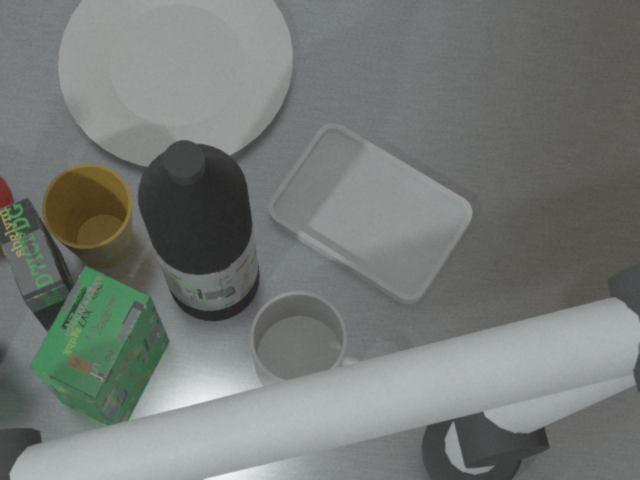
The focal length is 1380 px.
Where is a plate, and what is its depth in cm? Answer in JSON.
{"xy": [174, 72], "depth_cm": 138.0}
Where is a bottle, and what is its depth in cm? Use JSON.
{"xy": [201, 229], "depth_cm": 107.2}
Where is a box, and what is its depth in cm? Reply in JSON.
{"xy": [34, 261], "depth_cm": 115.4}
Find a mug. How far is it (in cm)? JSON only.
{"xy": [297, 338], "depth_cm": 129.6}
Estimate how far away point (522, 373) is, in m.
0.890
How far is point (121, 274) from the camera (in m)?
1.319
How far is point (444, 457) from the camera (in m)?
1.230
